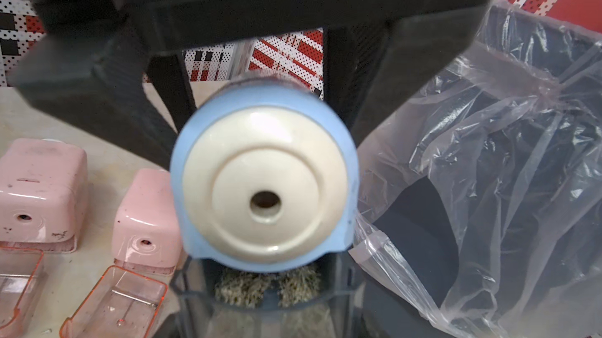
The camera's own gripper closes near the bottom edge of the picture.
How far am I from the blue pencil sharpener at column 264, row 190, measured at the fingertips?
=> 5.1 cm.
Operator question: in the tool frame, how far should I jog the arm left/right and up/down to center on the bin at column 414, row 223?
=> Right: 12.9 cm; down: 5.8 cm.
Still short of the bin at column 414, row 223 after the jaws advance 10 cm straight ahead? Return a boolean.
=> True
